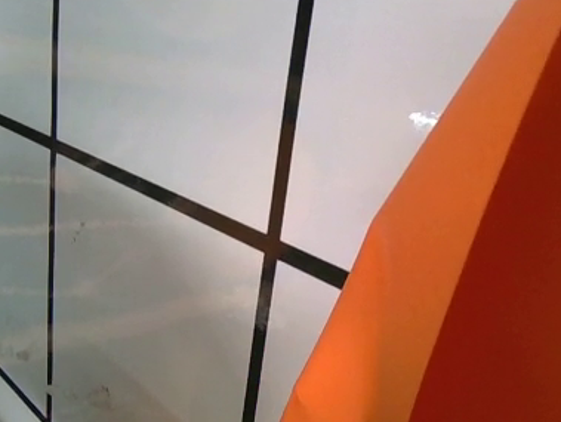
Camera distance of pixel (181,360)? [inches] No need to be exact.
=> 6
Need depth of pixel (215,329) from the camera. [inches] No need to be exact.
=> 5
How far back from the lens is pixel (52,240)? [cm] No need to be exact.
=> 20
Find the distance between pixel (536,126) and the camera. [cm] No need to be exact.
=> 7
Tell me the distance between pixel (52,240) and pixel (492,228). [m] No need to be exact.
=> 0.16
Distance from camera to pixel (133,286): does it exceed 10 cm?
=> yes
